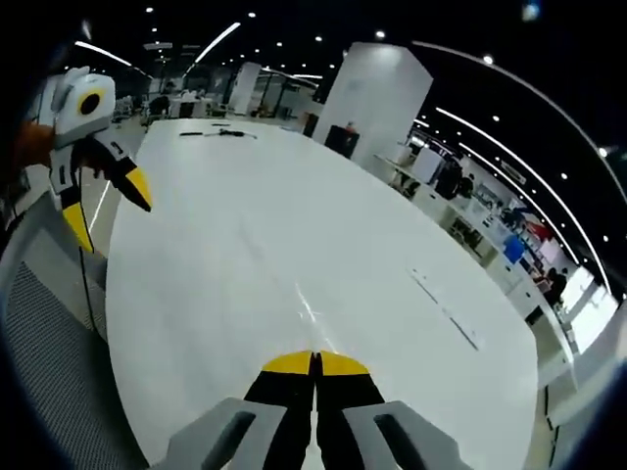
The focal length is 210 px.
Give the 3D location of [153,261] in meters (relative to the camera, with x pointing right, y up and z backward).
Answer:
(-0.243, -0.018, -0.245)

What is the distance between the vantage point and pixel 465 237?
3638mm

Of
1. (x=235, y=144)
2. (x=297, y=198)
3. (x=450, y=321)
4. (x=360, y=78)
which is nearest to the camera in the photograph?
(x=450, y=321)

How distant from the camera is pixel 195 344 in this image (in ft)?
0.637

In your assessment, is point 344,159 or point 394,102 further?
point 394,102

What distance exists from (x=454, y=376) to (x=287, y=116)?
590.3 centimetres

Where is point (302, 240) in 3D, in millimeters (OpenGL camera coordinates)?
(-23, 19, -418)

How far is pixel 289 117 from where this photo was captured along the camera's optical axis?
15.348 ft

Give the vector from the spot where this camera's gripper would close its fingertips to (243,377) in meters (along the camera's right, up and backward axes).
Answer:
(-0.089, -0.086, -0.062)

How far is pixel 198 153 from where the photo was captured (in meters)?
0.592

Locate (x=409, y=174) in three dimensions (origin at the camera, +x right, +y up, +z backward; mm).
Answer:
(1097, 865, -2091)

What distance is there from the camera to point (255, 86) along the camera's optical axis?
4.097m

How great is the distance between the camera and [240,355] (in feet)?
0.682

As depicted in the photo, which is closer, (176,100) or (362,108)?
(362,108)

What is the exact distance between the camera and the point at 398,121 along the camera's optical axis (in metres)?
2.289

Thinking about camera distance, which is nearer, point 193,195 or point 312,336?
point 312,336

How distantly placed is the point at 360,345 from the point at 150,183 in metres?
0.571

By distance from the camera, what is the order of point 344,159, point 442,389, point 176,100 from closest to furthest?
point 442,389 → point 344,159 → point 176,100

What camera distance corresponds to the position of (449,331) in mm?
360

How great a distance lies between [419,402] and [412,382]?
0.038m

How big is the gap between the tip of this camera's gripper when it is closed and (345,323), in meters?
0.183

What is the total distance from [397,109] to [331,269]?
288.0 centimetres

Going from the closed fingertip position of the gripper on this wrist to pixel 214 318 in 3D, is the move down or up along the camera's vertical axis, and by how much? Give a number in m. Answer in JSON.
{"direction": "down", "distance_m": 0.031}

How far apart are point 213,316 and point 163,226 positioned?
20.6 centimetres

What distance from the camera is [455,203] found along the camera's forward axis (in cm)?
192.8

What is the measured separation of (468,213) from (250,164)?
2188 mm

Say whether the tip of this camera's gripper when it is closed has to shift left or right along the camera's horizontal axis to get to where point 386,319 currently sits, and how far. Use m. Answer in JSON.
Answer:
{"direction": "right", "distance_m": 0.116}
